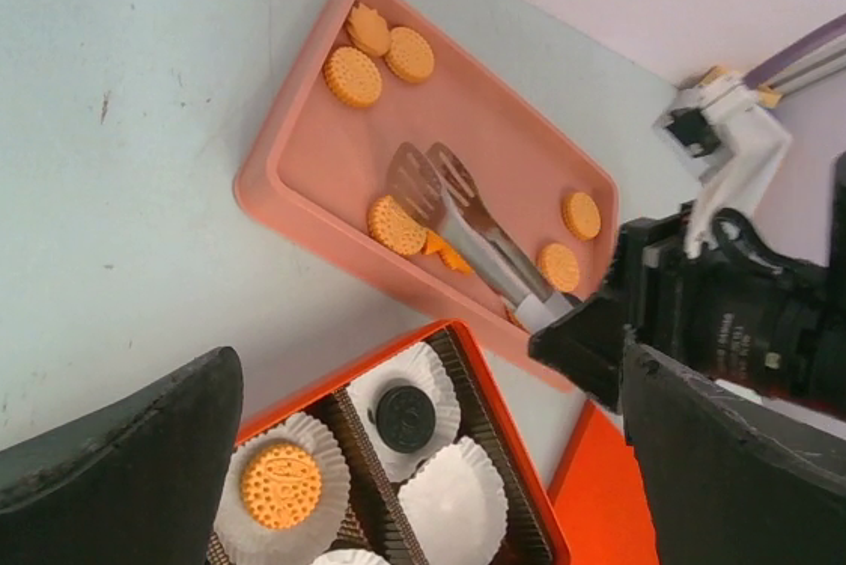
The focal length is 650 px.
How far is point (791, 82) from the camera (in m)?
0.900
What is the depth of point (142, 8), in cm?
42.3
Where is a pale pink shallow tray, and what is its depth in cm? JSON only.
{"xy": [312, 177], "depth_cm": 45.8}
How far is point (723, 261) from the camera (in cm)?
29.8
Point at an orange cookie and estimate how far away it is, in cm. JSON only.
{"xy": [408, 59], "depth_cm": 53.2}
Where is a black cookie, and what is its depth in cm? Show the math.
Location: (404, 407)
Edges: (395, 387), (416, 451)
Span in pixels = sqrt((416 - 395)^2 + (451 - 387)^2) = 67 px
True span ≈ 4.7 cm
Depth = focal length * true span / span in pixels = 650 * 4.7 / 67 = 45.6 cm
